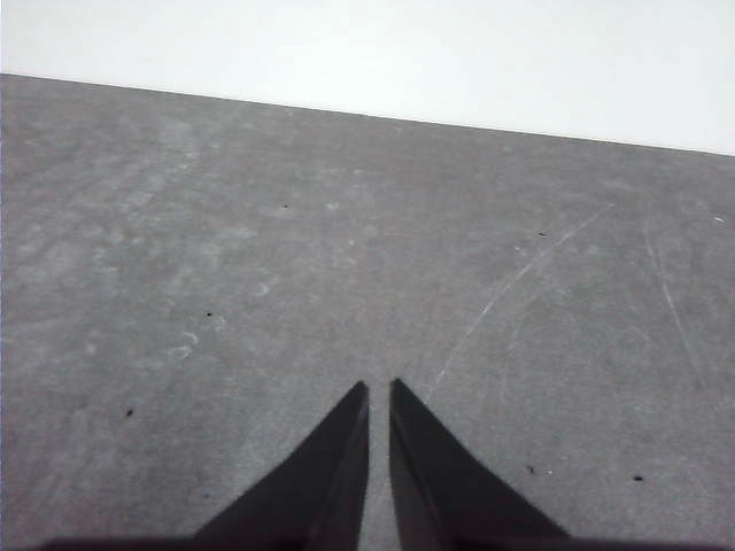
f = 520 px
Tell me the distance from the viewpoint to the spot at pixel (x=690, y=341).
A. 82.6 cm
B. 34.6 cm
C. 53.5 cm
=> B
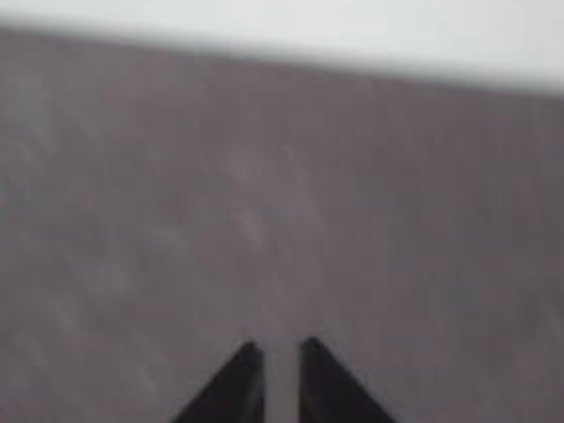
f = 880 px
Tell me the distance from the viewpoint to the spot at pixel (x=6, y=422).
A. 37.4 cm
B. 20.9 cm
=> A
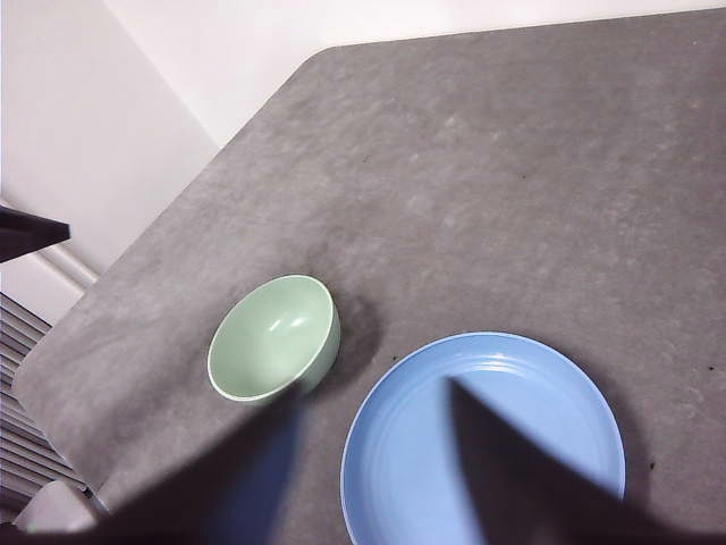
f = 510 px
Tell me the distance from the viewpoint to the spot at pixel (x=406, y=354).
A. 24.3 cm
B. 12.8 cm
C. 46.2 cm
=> C
